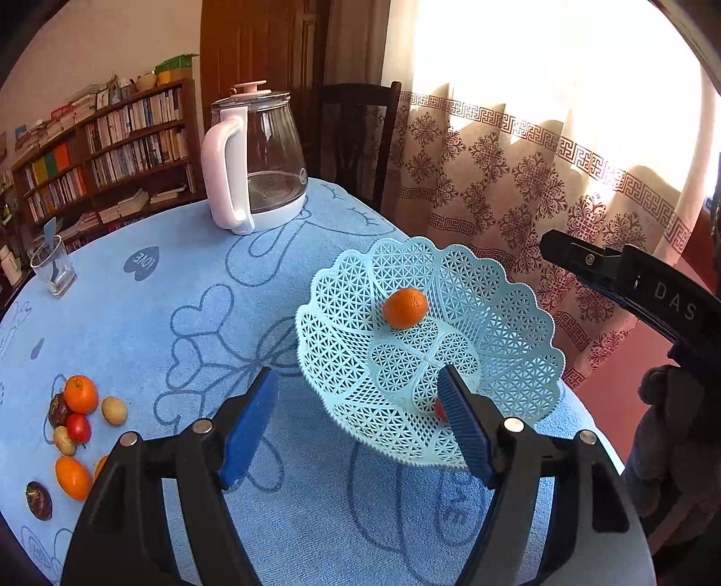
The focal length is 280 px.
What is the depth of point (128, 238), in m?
0.336
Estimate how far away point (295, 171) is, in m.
0.354
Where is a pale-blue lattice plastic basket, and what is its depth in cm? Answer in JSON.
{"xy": [518, 316], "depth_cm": 23.2}
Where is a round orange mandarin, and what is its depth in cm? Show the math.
Position in the image: (404, 308)
Edge pixels: (389, 324), (421, 292)
Span in pixels = √((421 − 389)² + (324 − 292)²) = 45 px
Real span ≈ 4.1 cm
Distance = focal length × real span ÷ span in pixels = 280 × 4.1 ÷ 45 = 25.5 cm
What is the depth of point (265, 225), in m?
0.361
